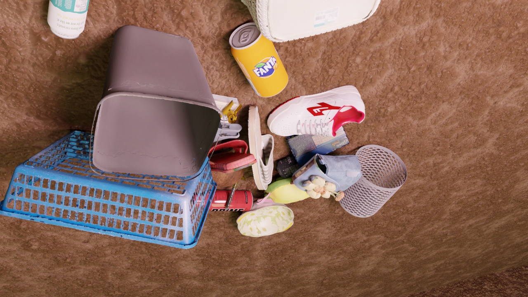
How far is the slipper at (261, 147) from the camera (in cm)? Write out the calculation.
Edge pixels: (256, 106), (260, 190)
Actual size parallel to the image plane ≈ 21.4 cm
Apparent size = √((260 − 256)² + (190 − 106)²) = 84 px
Focal length ≈ 380 px
Depth = focal length × actual size ÷ apparent size = 380 × 21.4 ÷ 84 = 96.8 cm
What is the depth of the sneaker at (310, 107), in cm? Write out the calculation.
Edge pixels: (268, 126), (364, 104)
Actual size parallel to the image plane ≈ 23.9 cm
Apparent size = √((364 − 268)² + (126 − 104)²) = 98 px
Depth = focal length × actual size ÷ apparent size = 380 × 23.9 ÷ 98 = 92.7 cm
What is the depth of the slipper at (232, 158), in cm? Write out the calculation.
Edge pixels: (210, 167), (253, 154)
Actual size parallel to the image plane ≈ 10.5 cm
Apparent size = √((253 − 210)² + (167 − 154)²) = 45 px
Depth = focal length × actual size ÷ apparent size = 380 × 10.5 ÷ 45 = 88.7 cm
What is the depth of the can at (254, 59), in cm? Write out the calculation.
Edge pixels: (239, 26), (278, 93)
Actual size parallel to the image plane ≈ 15.6 cm
Apparent size = √((278 − 239)² + (93 − 26)²) = 78 px
Depth = focal length × actual size ÷ apparent size = 380 × 15.6 ÷ 78 = 76.0 cm
